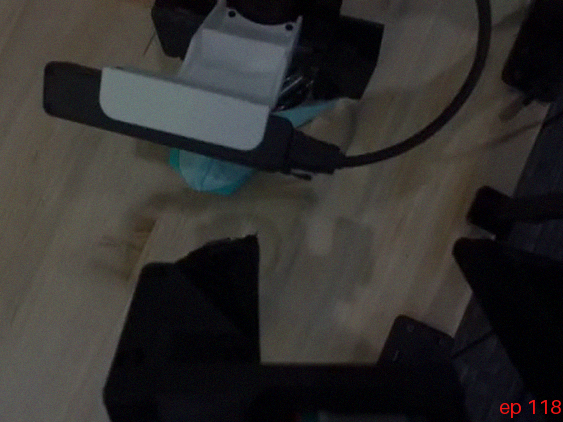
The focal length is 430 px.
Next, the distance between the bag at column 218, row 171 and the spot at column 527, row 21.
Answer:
0.410 meters
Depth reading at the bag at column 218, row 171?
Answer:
0.403 meters
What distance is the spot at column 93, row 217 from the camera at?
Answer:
0.453 meters
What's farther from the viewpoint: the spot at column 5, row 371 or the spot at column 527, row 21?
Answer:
The spot at column 527, row 21
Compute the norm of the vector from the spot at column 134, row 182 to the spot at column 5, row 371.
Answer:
0.240 meters
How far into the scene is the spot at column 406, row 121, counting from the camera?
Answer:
0.501 meters
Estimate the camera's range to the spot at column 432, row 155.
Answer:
0.503 meters
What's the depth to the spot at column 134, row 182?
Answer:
0.460 meters
